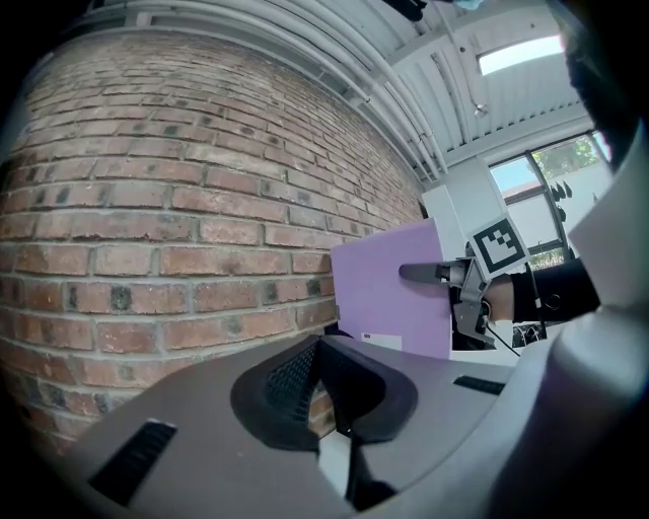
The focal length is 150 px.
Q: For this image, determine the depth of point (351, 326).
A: 0.331 m.
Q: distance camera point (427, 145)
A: 1.482 m.
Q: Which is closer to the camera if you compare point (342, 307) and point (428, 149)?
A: Point (342, 307).
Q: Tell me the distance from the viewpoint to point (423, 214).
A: 1.477 m.
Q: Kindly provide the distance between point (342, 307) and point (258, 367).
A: 0.303 m.
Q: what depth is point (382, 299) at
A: 0.278 m.
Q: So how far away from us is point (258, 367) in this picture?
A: 0.064 m.
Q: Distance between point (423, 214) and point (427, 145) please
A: 1.016 m.
